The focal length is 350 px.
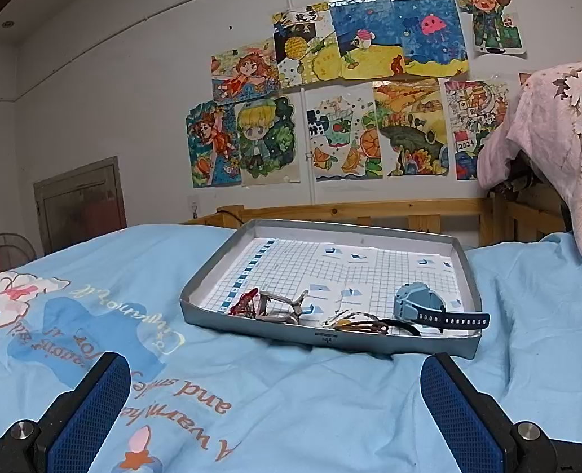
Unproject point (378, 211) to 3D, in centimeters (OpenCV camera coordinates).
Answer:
(31.4, -9.1, 122.7)

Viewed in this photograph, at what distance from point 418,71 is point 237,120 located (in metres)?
0.747

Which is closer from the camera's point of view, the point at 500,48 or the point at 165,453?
the point at 165,453

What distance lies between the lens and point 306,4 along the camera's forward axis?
1.181m

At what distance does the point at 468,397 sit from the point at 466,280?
386mm

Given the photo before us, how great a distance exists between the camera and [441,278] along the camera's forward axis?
0.451 metres

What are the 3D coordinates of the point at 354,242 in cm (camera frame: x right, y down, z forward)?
(10.2, 0.9, 55.3)

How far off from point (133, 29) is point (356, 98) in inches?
48.17

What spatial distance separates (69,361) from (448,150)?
124.7cm

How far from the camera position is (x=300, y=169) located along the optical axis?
1.329m

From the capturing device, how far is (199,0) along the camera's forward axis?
4.293 ft

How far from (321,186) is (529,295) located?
1.029m

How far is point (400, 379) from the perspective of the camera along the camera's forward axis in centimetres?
27.1

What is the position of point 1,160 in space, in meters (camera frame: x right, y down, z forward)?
(-2.080, -0.595, 1.832)

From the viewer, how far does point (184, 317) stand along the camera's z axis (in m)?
0.399

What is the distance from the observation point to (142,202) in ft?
5.260

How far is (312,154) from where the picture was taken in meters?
1.303

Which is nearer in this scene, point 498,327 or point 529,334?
point 529,334

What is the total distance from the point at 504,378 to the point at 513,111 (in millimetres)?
672

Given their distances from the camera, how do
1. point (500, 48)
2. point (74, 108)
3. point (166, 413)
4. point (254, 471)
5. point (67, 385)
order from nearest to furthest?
point (254, 471) → point (166, 413) → point (67, 385) → point (500, 48) → point (74, 108)

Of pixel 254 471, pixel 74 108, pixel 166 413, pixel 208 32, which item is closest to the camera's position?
pixel 254 471

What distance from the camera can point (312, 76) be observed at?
1.240 m

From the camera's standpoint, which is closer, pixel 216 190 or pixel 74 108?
pixel 216 190
